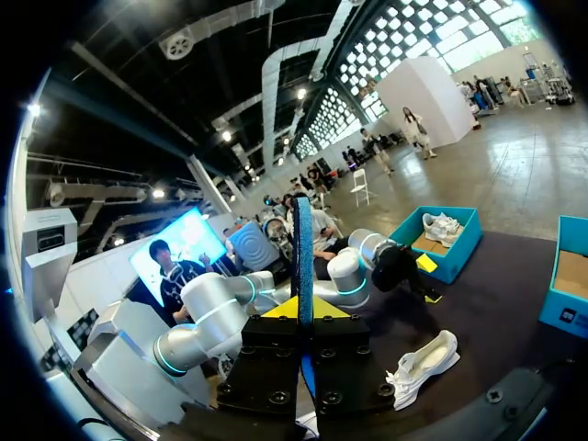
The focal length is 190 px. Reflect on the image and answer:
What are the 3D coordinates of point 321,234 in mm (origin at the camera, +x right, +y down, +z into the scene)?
(157, 98, 2152)

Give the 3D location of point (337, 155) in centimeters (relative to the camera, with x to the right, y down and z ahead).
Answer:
(123.4, -283.3, 738.4)

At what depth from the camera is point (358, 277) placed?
0.543 metres

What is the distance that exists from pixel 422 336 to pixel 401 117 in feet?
20.788

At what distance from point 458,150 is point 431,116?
1.353m

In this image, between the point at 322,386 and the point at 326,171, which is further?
the point at 326,171

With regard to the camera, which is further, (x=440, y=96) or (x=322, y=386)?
(x=440, y=96)

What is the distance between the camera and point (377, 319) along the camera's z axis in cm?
66.7

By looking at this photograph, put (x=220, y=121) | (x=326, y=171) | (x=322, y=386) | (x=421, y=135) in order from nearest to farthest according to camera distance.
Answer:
(x=322, y=386), (x=421, y=135), (x=220, y=121), (x=326, y=171)

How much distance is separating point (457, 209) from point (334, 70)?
8107 millimetres

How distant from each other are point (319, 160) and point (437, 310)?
23.999 ft

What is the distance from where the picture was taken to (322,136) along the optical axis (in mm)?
7594

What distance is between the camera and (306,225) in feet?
0.314

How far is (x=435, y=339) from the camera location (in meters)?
0.360

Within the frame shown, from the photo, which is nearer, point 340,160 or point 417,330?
point 417,330

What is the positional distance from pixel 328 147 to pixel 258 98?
11.020ft

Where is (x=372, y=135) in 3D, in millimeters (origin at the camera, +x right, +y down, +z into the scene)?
(2560, -3536, 6675)

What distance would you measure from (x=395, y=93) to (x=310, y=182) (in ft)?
14.571

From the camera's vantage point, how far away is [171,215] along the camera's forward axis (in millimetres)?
6076

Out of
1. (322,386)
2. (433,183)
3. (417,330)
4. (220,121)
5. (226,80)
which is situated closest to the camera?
(322,386)

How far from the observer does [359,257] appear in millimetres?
566

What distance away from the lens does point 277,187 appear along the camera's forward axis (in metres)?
7.263

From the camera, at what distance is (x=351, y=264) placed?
54.1 centimetres
